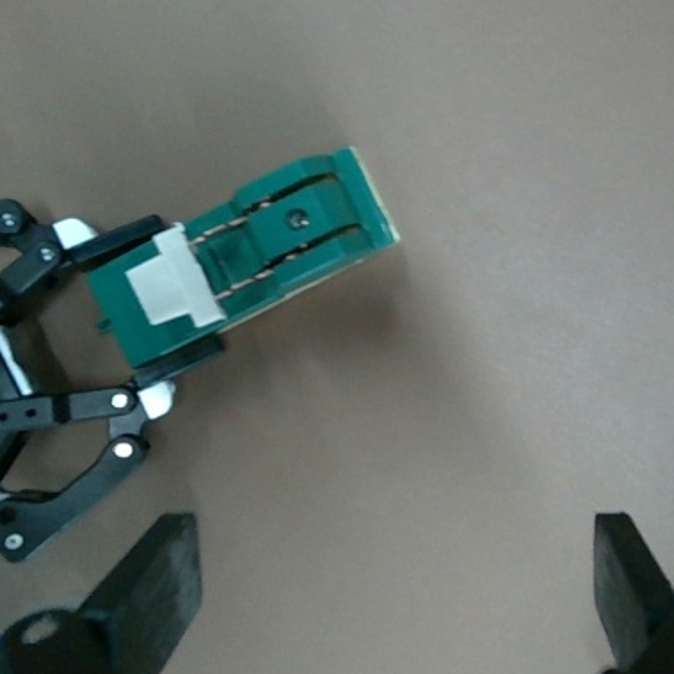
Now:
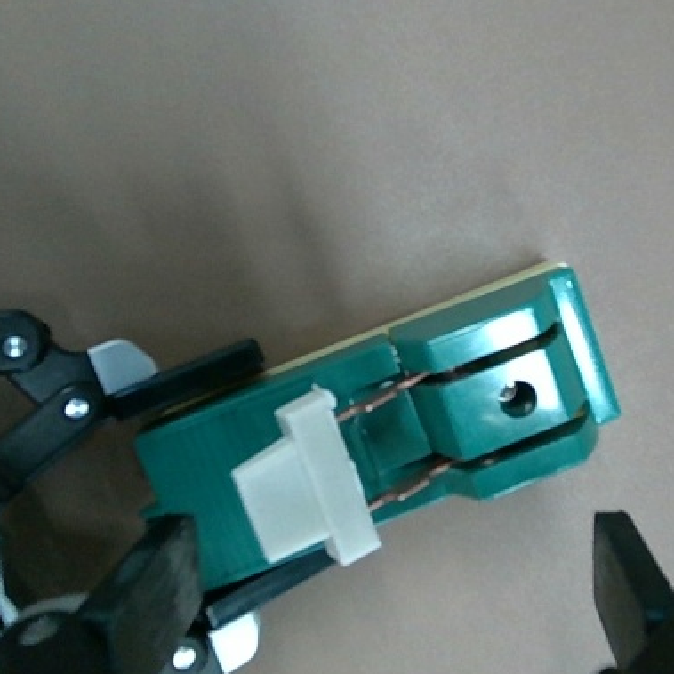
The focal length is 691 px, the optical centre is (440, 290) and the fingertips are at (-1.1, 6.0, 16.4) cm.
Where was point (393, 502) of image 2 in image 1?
[233, 293]
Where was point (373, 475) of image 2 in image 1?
[221, 279]
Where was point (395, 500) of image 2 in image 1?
[233, 291]
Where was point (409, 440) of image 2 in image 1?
[247, 260]
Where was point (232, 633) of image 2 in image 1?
[152, 393]
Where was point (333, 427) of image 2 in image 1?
[183, 244]
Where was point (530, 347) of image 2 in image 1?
[301, 185]
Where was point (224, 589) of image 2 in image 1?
[145, 364]
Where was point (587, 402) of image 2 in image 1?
[359, 225]
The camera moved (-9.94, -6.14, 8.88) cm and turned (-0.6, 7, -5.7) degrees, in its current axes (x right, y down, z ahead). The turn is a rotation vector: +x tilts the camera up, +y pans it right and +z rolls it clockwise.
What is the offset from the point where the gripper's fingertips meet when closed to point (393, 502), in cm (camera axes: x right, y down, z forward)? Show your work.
Match in image 1: (233, 293)
Lens distortion: small
Corrected for the turn = (233, 293) rotated by (0.6, -7, 5.7) degrees = (138, 260)
Shift in x = 138 − 393 = -255 px
Pixels from centre = 138 − 440 = -302 px
Depth = (focal length × move right − pixels from centre × move ahead) ÷ shift = (691 × (-9.94) − (-302) × 8.88) ÷ (-255) = (-6868.54 − (-2681.76)) ÷ (-255) = -4186.78 ÷ (-255) = 16.4 cm
Right of the camera = (x − centre x) × depth ÷ focal length = (393 − 440) × 16.4 ÷ 691 = -1.1 cm
Down from the camera = (y − centre y) × depth ÷ focal length = (502 − 290) × 16.4 ÷ 691 = 5.0 cm
From the fingertips = (right, down, depth) − fingertips = (-1.1, 5.0, 16.4) − (-1.1, 6.0, 16.4) = (0.0, -1.0, 0.0) cm
Would closing now pinch that exact spot? yes
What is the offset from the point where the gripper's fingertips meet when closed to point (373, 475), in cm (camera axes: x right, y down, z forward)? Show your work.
Match in image 1: (221, 279)
Lens distortion: small
Corrected for the turn = (221, 279) rotated by (0.6, -7, 5.7) degrees = (127, 244)
Shift in x = 127 − 373 = -246 px
Pixels from centre = 127 − 440 = -313 px
Depth = (focal length × move right − pixels from centre × move ahead) ÷ shift = (691 × (-9.94) − (-313) × 8.88) ÷ (-246) = (-6868.54 − (-2779.44)) ÷ (-246) = -4089.1 ÷ (-246) = 16.6 cm
Right of the camera = (x − centre x) × depth ÷ focal length = (373 − 440) × 16.6 ÷ 691 = -1.6 cm
Down from the camera = (y − centre y) × depth ÷ focal length = (475 − 290) × 16.6 ÷ 691 = 4.4 cm
From the fingertips = (right, down, depth) − fingertips = (-1.6, 4.4, 16.6) − (-1.1, 6.0, 16.4) = (-0.5, -1.6, 0.2) cm
Would closing now pinch that exact spot? maybe
